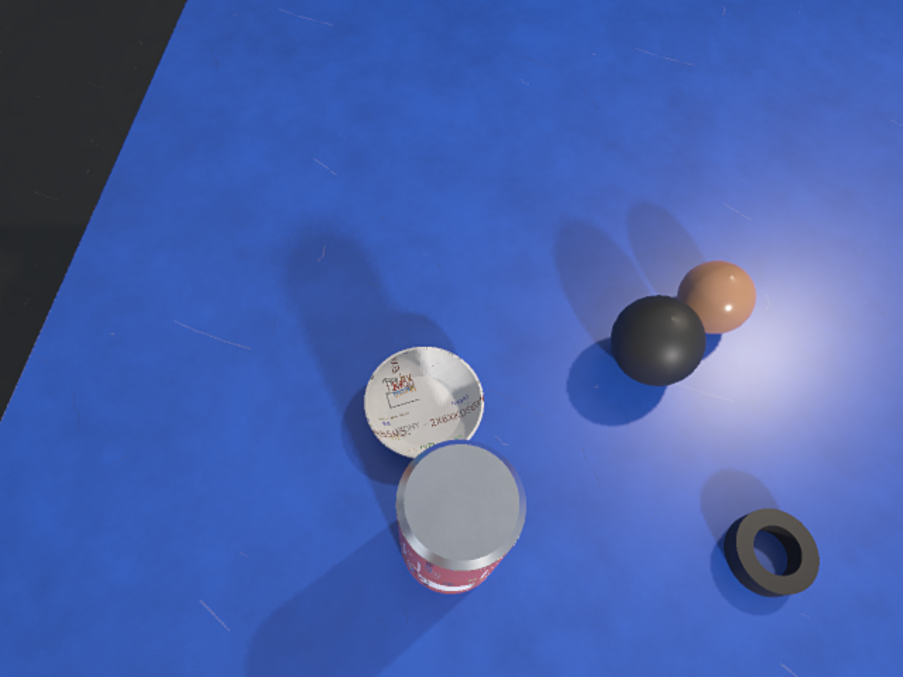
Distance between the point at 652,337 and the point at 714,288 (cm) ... 7.3
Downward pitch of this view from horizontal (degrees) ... 63
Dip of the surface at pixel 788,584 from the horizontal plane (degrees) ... 0
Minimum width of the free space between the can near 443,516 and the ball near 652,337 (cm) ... 13.7
